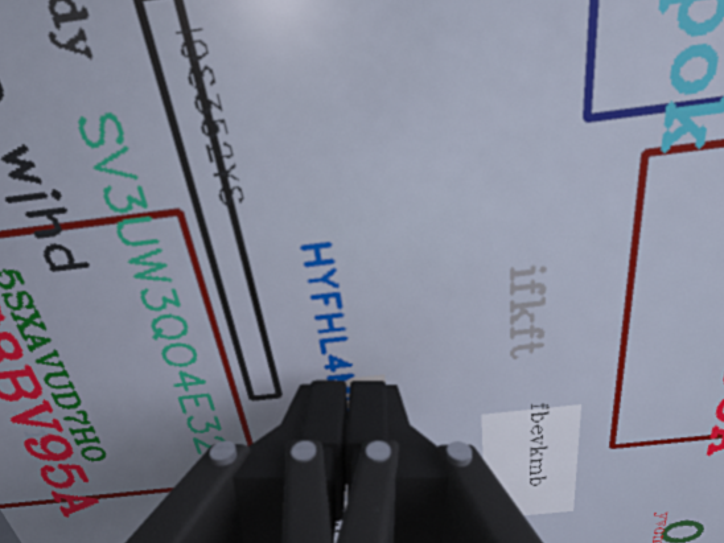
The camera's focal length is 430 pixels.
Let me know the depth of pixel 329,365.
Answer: 0.111 m or so.
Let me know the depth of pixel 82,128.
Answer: 0.090 m or so.
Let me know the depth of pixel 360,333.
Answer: 0.107 m or so.
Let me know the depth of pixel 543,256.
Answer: 0.099 m or so.
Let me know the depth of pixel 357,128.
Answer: 0.089 m or so.
